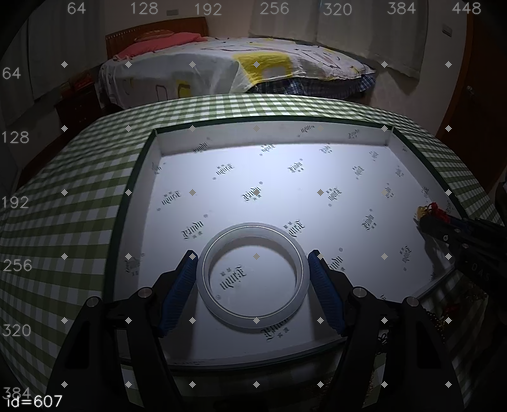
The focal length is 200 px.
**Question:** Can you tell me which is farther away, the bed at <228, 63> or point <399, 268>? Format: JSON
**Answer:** {"value": "bed at <228, 63>"}

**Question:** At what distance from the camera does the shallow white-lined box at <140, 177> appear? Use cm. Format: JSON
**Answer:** {"value_cm": 14.6}

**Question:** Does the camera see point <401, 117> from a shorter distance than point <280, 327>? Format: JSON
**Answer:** {"value": false}

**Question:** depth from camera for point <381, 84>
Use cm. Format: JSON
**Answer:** {"value_cm": 110.3}

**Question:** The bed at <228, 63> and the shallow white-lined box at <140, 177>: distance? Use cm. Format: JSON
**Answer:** {"value_cm": 38.6}

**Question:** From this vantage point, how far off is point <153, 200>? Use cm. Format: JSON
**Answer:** {"value_cm": 16.1}

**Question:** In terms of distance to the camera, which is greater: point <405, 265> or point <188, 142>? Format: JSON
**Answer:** {"value": "point <188, 142>"}

